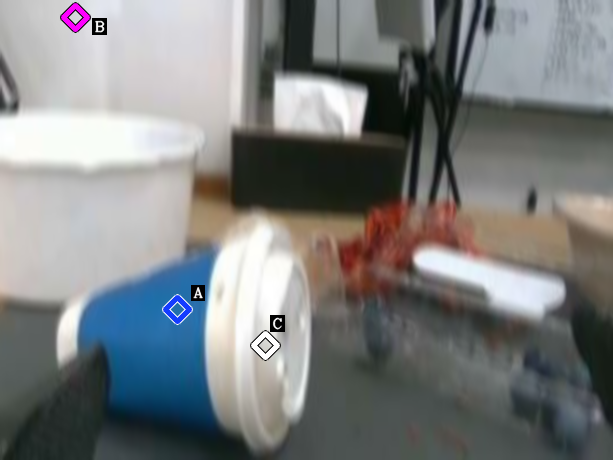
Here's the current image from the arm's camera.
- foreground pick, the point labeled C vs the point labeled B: the point labeled C
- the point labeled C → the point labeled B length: 25.8 inches
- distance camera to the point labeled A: 10.3 inches
